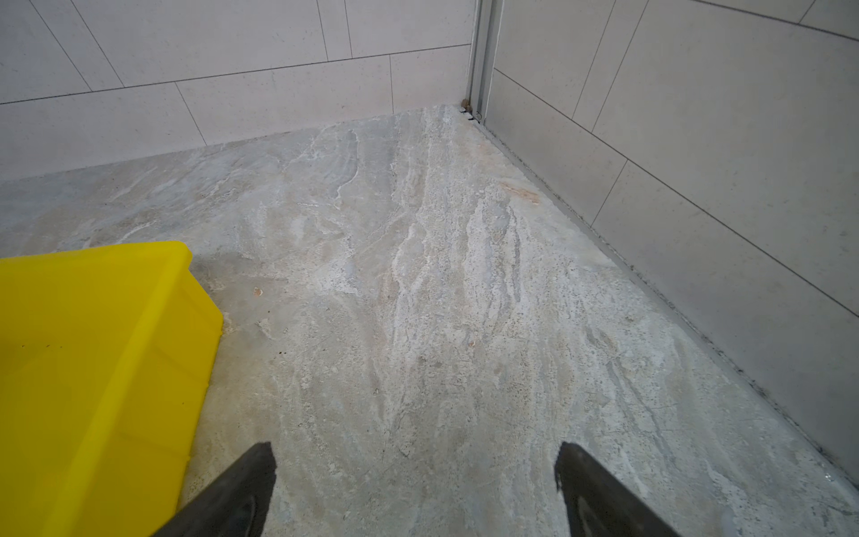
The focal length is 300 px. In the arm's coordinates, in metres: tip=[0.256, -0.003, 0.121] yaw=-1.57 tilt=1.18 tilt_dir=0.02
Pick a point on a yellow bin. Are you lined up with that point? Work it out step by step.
Yellow bin: at (112, 323)
Spot straight below the gripper: (421, 505)
Offset right in the image ~ -0.236 m
Offset up in the image ~ 0.107 m
Image right, in the arm's axes = (cos(yaw), sin(yaw)) = (cos(-1.57), sin(-1.57)) = (0.001, -1.000)
Image up, in the arm's axes = (-sin(yaw), cos(yaw)) = (1.000, 0.001)
Move = offset right * image right + offset up * image up = -0.236 * (0.001, -1.000) + 0.107 * (1.000, 0.001) = (0.107, 0.236) m
New position = tip + move = (0.256, -0.003) + (0.107, 0.236) = (0.363, 0.233) m
Length of the move = sqrt(0.107**2 + 0.236**2) = 0.259 m
Lined up (within 0.02 m)? 0.259 >= 0.02, so no
